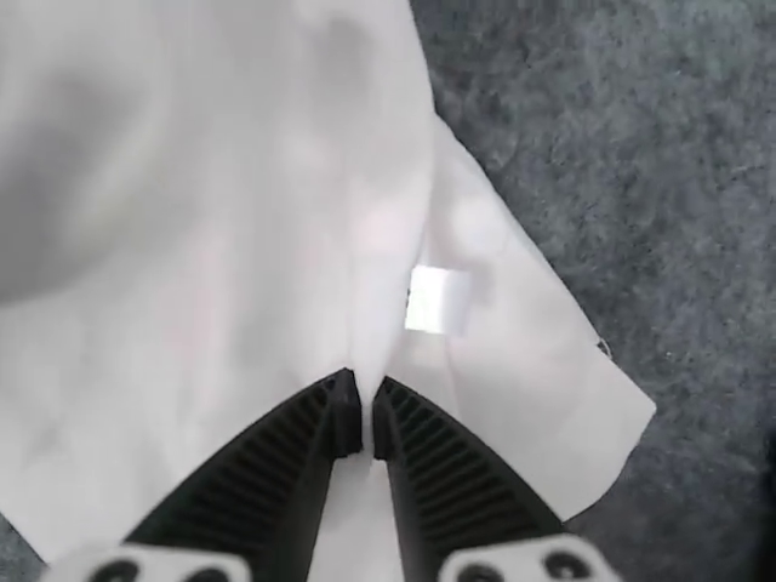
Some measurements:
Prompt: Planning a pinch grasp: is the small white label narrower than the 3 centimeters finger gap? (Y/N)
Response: Y

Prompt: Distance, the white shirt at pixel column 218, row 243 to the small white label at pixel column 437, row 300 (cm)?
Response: 5.7 centimeters

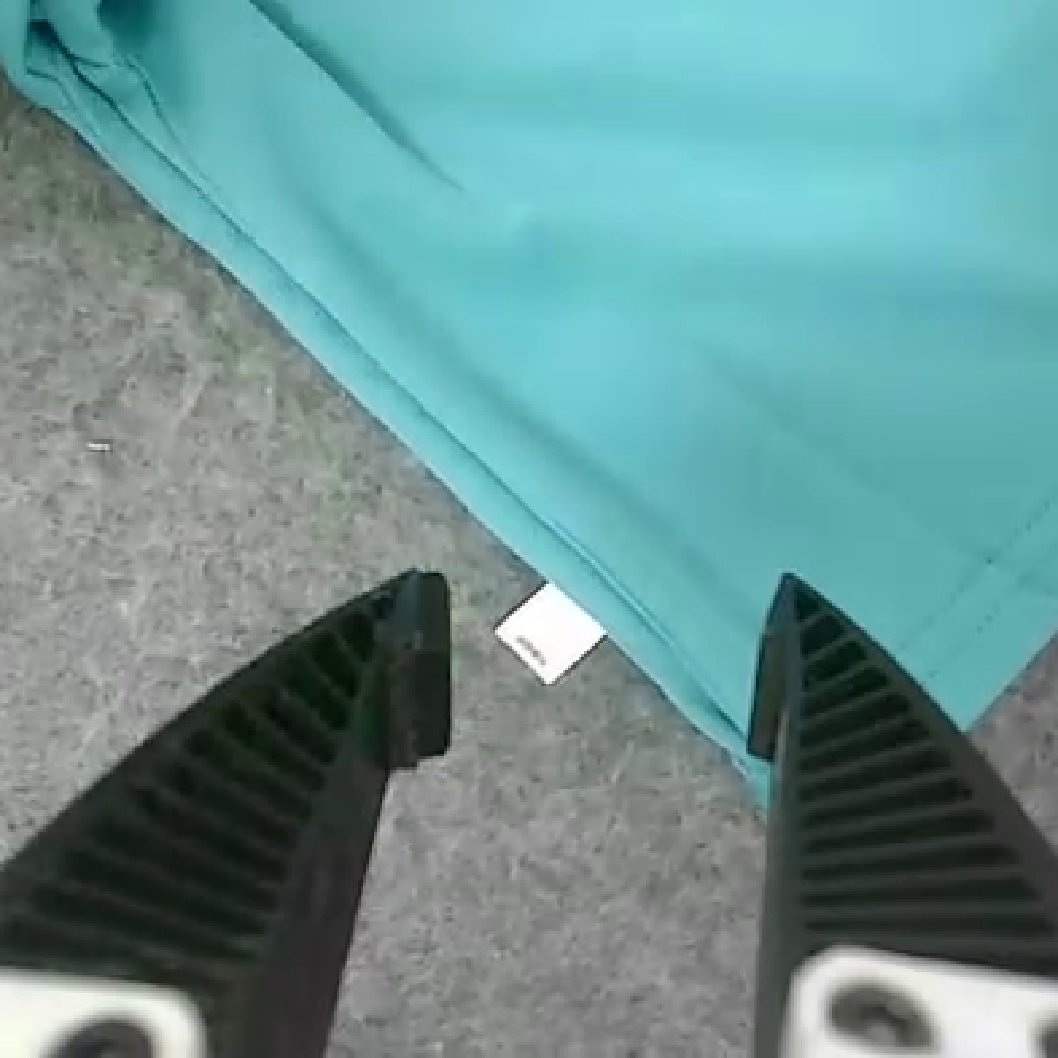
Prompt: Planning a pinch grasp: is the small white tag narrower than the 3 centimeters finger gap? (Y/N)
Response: Y

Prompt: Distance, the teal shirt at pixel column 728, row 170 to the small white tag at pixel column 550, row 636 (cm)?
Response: 8.9 centimeters

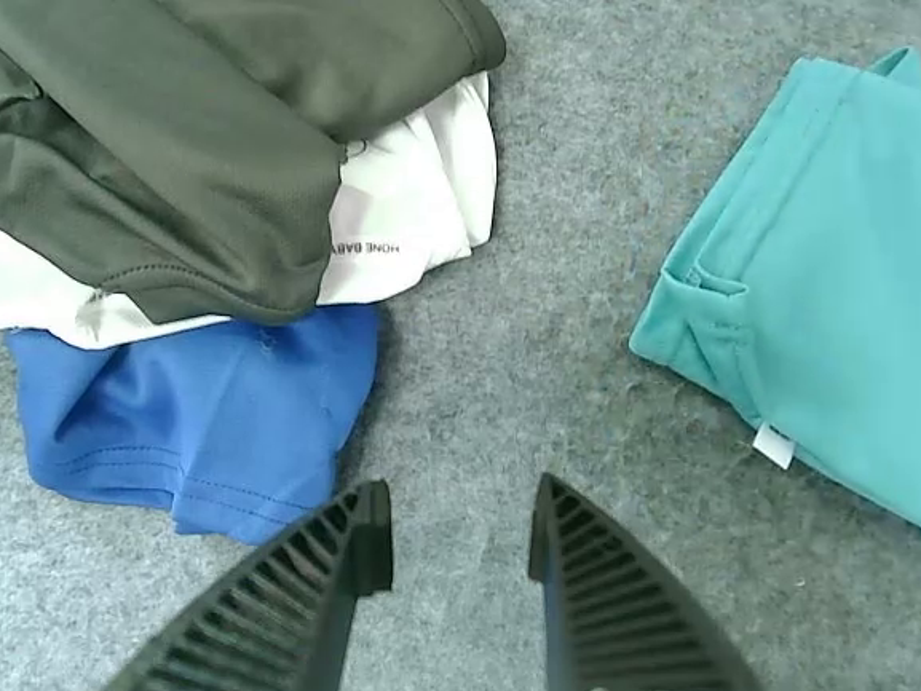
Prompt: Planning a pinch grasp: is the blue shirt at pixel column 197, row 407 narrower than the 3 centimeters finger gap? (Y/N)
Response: N

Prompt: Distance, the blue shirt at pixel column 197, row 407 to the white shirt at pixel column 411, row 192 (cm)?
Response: 11.1 centimeters

